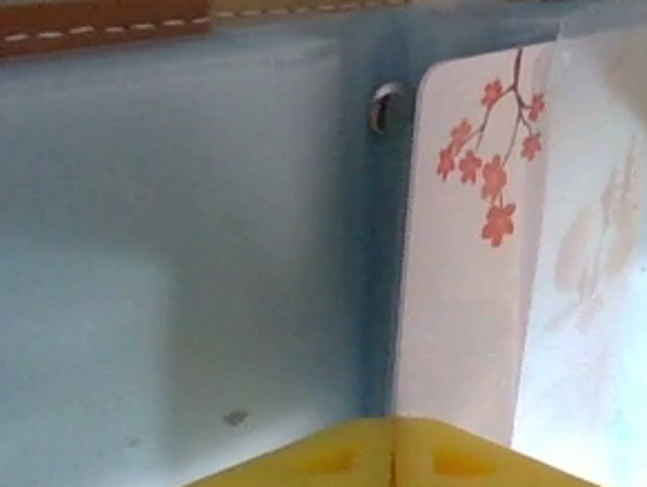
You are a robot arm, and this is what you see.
**Question:** Please estimate how far the credit card at [614, 250] lies from the surface at [379, 299].
**Answer:** ~0.035 m

**Question:** If you measured straight from the surface at [332, 192] to the surface at [254, 450] with a ruler, what would you get?
**Answer:** Just about 0.036 m.

**Question:** From where this photo was taken, how far away is the credit card at [614, 250]?
**Answer:** That's 0.122 m.

**Question:** Depth ordering question: the surface at [370, 72] in front of the surface at [594, 450] relative to the camera? (yes/no)
**Answer:** Yes.

**Question:** What depth would a depth sensor at the camera report for the surface at [379, 299]?
**Answer:** I'd say 0.114 m.

